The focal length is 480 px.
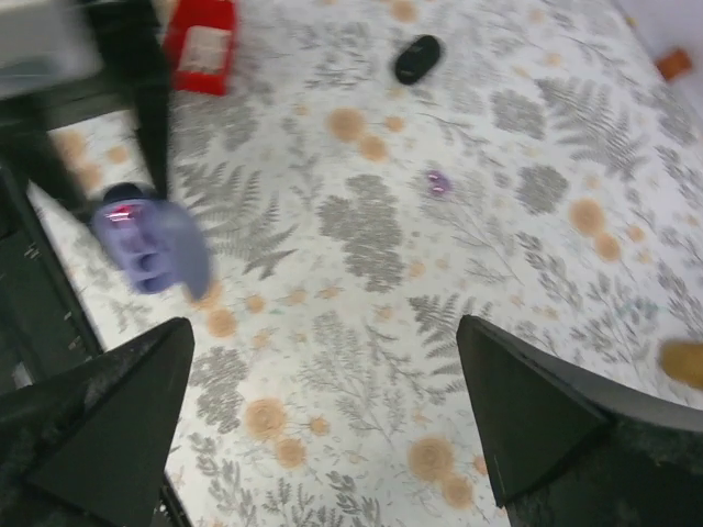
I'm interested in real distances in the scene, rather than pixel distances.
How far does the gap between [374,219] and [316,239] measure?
66mm

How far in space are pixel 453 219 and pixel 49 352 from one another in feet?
1.45

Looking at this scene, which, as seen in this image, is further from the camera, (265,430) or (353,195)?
(353,195)

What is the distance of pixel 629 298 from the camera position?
532mm

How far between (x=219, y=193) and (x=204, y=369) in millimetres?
185

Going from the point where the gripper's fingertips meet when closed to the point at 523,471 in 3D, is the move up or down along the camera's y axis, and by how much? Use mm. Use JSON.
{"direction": "down", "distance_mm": 24}

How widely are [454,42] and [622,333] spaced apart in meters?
0.38

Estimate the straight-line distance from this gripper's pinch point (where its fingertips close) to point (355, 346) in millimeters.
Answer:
350

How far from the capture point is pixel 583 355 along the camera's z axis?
51.6cm

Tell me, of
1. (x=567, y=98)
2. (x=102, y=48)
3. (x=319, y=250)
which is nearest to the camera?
(x=102, y=48)

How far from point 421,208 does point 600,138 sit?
0.753 feet

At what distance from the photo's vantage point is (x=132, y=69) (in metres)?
0.17

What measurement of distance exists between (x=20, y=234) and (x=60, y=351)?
13.1 centimetres

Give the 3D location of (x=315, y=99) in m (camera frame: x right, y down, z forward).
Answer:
(-0.041, -0.185, 0.535)

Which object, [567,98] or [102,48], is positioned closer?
[102,48]

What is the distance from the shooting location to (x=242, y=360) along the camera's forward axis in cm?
47.8

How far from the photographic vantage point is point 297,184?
1.692 ft

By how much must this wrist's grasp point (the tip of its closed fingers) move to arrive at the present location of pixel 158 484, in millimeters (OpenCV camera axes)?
(-40, 36, -33)

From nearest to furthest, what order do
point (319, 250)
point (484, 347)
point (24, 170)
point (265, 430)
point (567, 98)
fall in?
point (484, 347) → point (24, 170) → point (265, 430) → point (319, 250) → point (567, 98)

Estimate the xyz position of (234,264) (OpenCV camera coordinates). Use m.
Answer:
(-0.124, 0.001, 0.494)

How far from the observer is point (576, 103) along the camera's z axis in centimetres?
56.6

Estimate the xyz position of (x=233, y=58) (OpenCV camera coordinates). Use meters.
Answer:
(-0.135, -0.232, 0.533)

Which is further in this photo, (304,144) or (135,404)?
(304,144)

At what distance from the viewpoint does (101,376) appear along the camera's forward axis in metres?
0.09

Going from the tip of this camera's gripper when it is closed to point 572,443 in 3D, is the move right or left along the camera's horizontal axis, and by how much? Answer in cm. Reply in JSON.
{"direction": "right", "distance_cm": 4.6}

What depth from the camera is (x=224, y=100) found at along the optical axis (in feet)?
1.72

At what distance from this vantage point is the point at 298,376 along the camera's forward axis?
1.580 ft
